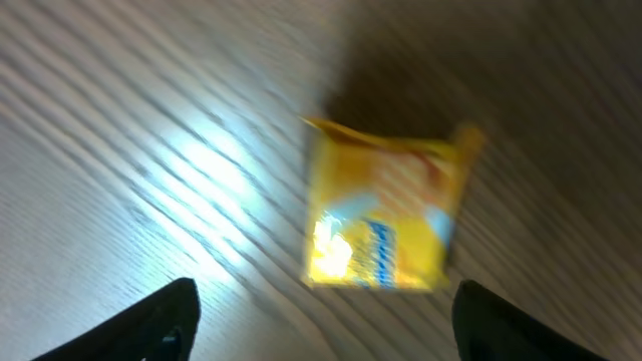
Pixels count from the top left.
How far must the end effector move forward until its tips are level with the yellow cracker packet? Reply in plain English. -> About 32 millimeters.
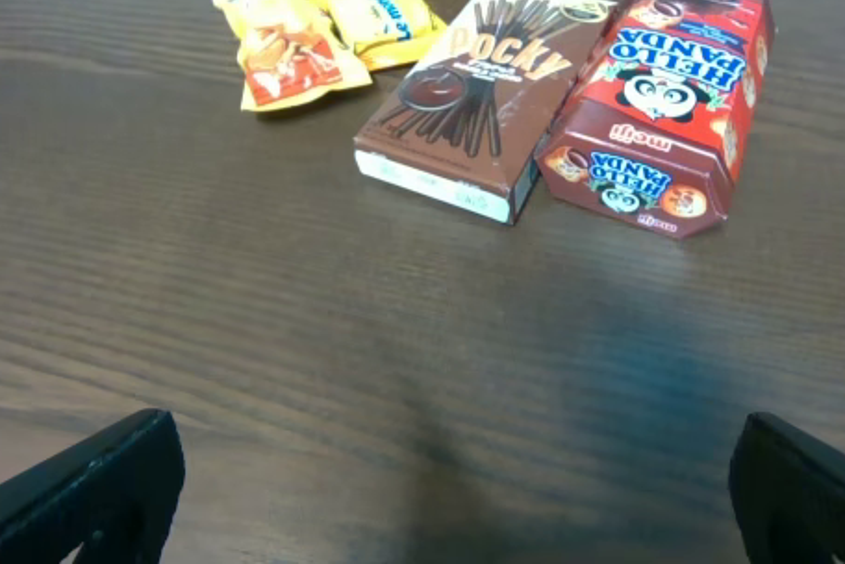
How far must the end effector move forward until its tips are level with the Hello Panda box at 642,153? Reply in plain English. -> About 153 millimeters.
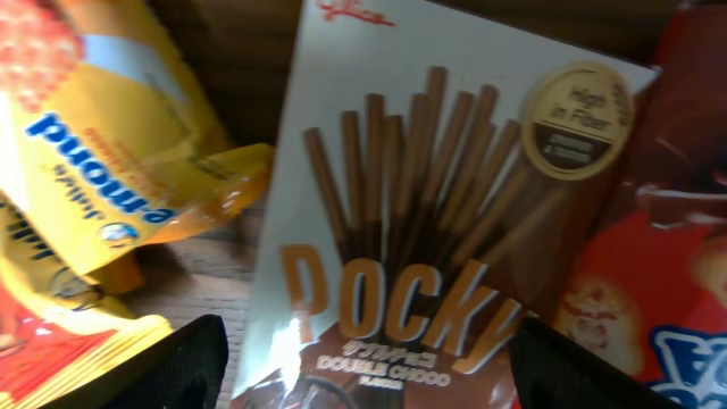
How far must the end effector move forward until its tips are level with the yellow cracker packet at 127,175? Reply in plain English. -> About 5 millimeters.
